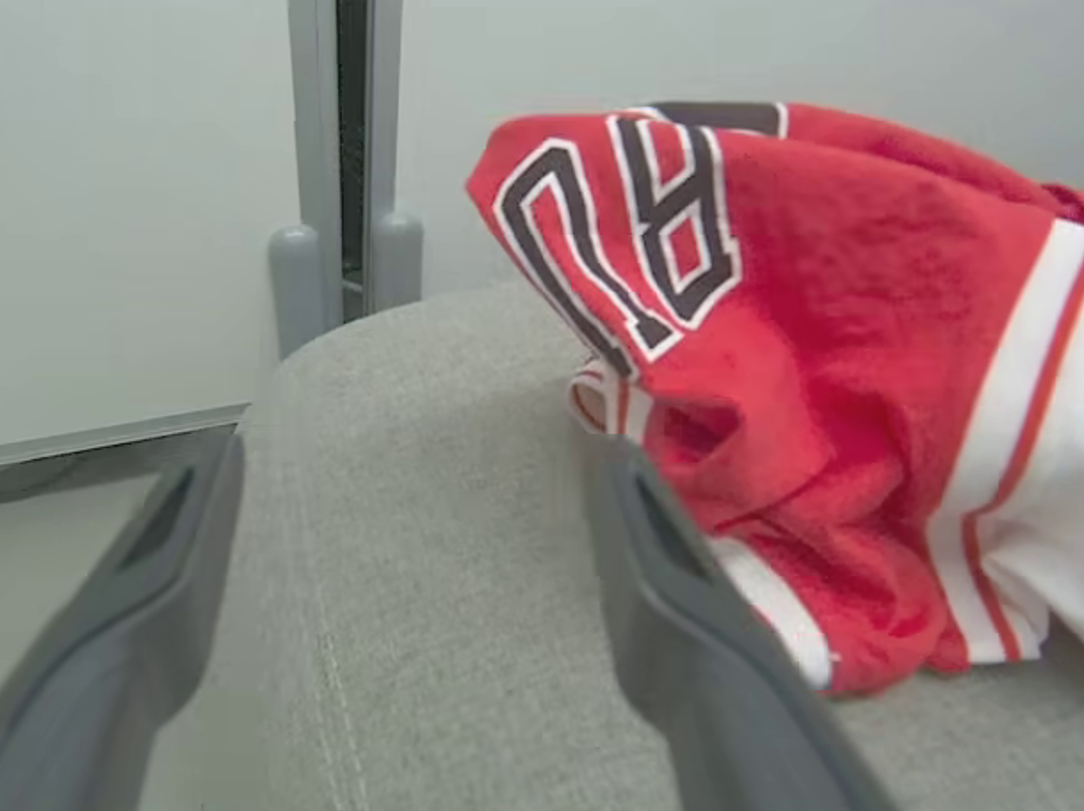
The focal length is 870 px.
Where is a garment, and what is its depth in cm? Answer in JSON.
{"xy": [986, 431], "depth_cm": 18.5}
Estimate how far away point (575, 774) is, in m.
0.206
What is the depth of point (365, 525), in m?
0.283
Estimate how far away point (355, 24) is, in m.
0.567
